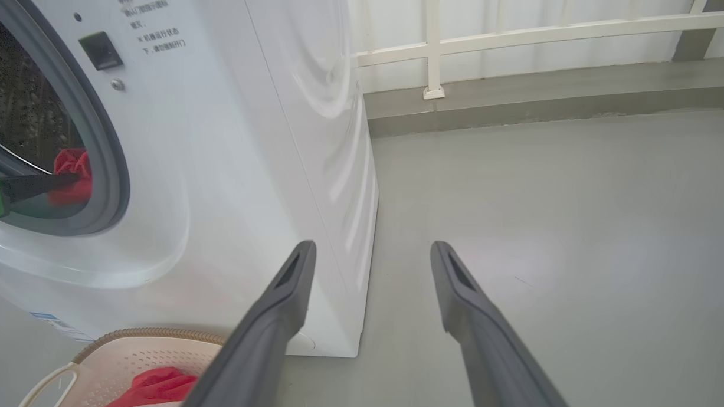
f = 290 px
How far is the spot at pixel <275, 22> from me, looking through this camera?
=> About 0.25 meters.
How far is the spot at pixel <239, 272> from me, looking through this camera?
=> About 0.32 meters.
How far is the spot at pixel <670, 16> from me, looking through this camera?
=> About 0.89 meters.
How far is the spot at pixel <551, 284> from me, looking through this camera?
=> About 0.52 meters.
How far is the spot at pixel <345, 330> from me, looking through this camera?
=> About 0.40 meters.
